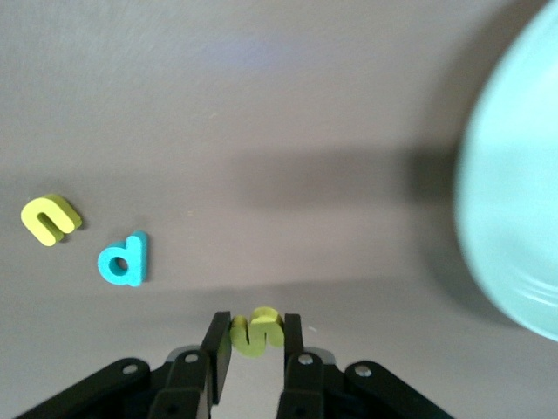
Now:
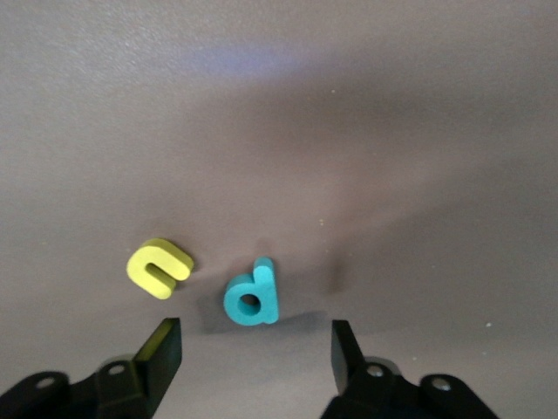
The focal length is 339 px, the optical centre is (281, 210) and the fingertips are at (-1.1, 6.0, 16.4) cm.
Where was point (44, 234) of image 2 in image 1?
out of view
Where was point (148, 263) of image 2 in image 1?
[41, 212]
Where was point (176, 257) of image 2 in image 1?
[66, 213]
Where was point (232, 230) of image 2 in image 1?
[119, 202]
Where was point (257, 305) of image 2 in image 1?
[124, 268]
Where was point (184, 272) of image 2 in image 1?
[70, 227]
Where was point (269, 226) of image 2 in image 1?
[150, 207]
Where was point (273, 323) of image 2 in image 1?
[135, 286]
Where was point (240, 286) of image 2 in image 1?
[113, 249]
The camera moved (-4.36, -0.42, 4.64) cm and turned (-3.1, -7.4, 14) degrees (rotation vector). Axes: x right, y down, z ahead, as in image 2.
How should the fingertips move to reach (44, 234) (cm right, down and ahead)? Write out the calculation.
Same point in image 1: out of view, so can't triangulate
Estimated depth ≈ 15.2 cm
Right of the camera ≈ -10.8 cm
Down from the camera ≈ 1.1 cm
Offset = (right, down, depth) − fingertips = (-10.8, 1.1, 15.2) − (-1.1, 6.0, 16.4) = (-9.7, -4.9, -1.2) cm
Would the fingertips close on that exact spot? no
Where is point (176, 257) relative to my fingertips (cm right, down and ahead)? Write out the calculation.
Same point in image 1: (66, 213)
Lens distortion: small
Corrected for the turn = (66, 213) rotated by (3.1, 7.4, -14) degrees = (127, 238)
Disparity in x = 127 − 176 = -49 px
Pixels from centre = 127 − 281 = -154 px
Depth = (focal length × move right − pixels from centre × move ahead) / disparity = (339 × (-4.36) − (-154) × 4.64) / (-49) = (-1478.04 − (-714.56)) / (-49) = -763.48 / (-49) = 15.6 cm
Right of the camera = (x − centre x) × depth / focal length = (176 − 281) × 15.6 / 339 = -4.8 cm
Down from the camera = (y − centre y) × depth / focal length = (257 − 210) × 15.6 / 339 = 2.2 cm
Offset = (right, down, depth) − fingertips = (-4.8, 2.2, 15.6) − (-1.1, 6.0, 16.4) = (-3.7, -3.8, -0.8) cm
Would the fingertips close on that exact spot? no
